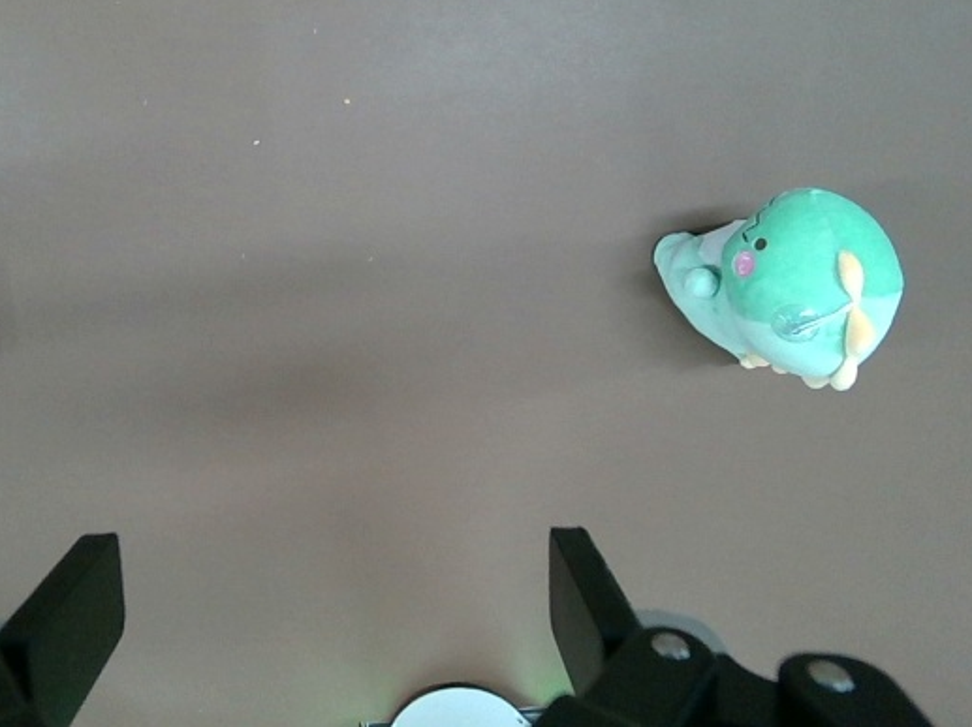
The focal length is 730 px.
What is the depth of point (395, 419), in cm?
65.5
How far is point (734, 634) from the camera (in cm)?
68.8
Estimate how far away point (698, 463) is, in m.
0.66
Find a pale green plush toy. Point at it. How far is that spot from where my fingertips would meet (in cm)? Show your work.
Where the fingertips would meet: pixel (336, 543), depth ≈ 16.4 cm
Pale green plush toy: pixel (796, 286), depth ≈ 45.0 cm
Forward = object depth - fingertip depth = 45.0 - 16.4 = 28.6 cm
Right of the fingertips ≈ 26.8 cm
Down from the fingertips ≈ -5.5 cm
Total distance = sqrt(forward^2 + right^2 + down^2) = sqrt(28.6^2 + 26.8^2 + (-5.5)^2) = 39.6 cm
